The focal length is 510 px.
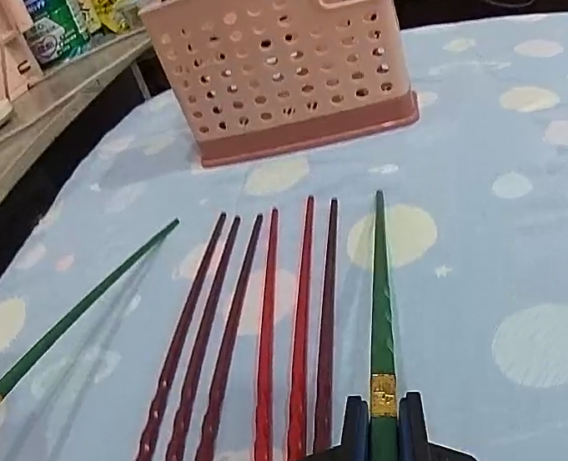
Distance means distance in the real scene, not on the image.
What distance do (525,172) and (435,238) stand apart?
0.256 feet

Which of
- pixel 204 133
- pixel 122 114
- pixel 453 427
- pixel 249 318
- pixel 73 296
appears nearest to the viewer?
pixel 453 427

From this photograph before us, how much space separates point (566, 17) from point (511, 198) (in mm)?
354

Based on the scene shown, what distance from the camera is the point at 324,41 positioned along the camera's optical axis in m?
0.354

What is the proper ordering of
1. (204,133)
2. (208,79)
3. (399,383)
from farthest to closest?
(204,133) → (208,79) → (399,383)

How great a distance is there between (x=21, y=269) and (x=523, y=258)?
0.414 metres

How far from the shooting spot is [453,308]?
237mm

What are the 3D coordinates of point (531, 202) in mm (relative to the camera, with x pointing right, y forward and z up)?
(141, 273, 19)

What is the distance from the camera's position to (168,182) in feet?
1.465

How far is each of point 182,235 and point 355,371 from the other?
0.188 metres

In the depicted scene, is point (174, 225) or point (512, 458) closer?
point (512, 458)

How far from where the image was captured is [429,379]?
212 mm

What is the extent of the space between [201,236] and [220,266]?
46mm

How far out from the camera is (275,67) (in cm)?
37.2

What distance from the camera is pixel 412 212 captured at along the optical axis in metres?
0.302

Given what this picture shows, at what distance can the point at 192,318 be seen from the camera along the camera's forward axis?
29.9 cm

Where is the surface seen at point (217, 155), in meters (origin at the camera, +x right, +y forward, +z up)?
(-0.058, 0.437, 0.064)

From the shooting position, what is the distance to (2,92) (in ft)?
2.423

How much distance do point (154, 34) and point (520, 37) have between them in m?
0.354

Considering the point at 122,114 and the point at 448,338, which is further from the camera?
the point at 122,114

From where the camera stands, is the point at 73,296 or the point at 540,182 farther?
the point at 73,296

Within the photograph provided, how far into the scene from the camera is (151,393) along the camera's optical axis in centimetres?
26.5

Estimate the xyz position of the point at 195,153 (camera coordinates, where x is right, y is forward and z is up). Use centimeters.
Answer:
(-8.3, 47.3, 7.1)
